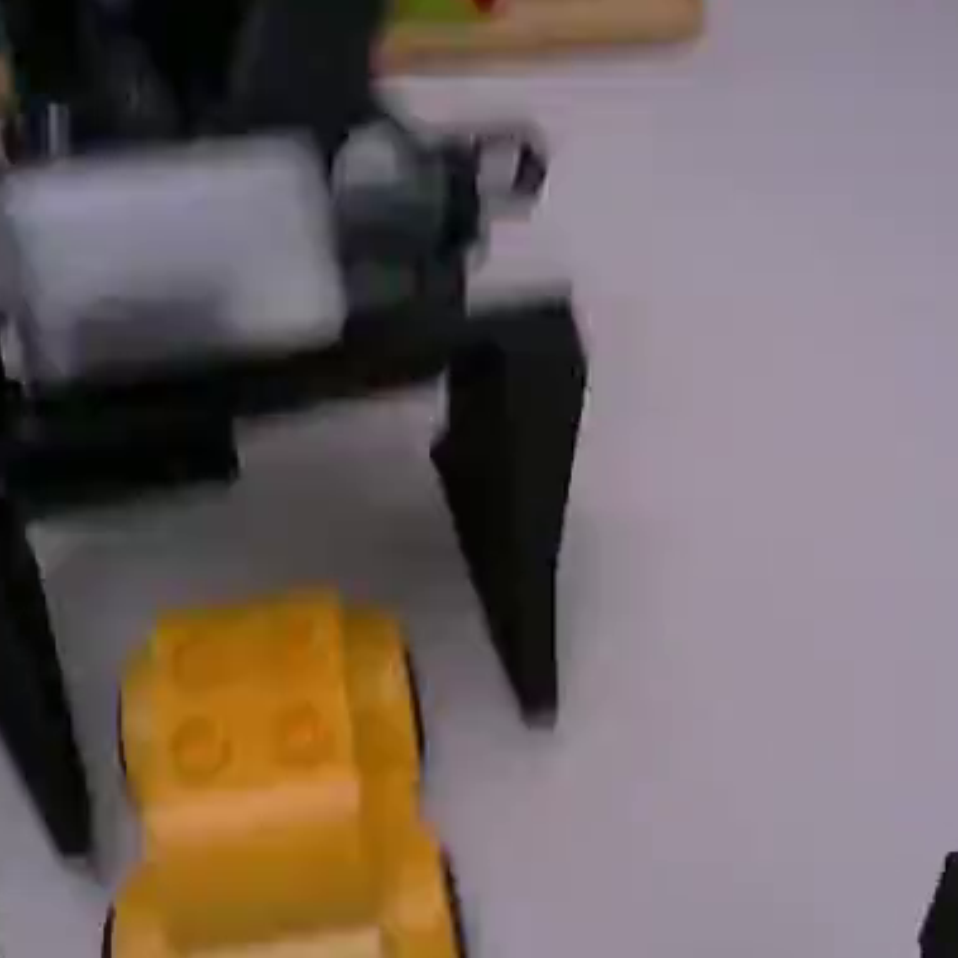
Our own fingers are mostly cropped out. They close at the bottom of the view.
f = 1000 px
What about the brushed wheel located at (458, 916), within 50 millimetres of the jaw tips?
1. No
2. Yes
1
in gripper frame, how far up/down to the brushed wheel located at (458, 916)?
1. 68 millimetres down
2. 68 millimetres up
1
